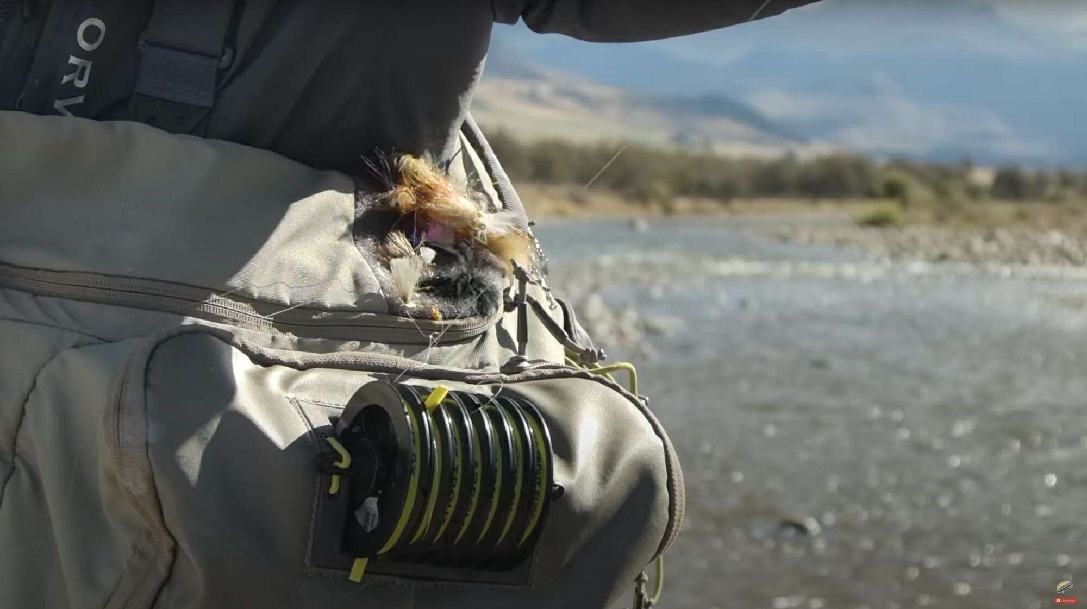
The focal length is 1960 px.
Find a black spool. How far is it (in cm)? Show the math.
Pixel: (445, 476)
Edges: (343, 446), (550, 500)
Size in pixels = √((550 − 343)² + (500 − 446)²) = 214 px
Actual size ≈ 7.4 cm
Depth = focal length × actual size / size in pixels = 1960 × 7.4 / 214 = 67.8 cm
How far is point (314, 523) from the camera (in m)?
0.667
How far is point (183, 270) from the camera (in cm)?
69.9
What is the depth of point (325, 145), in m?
0.789
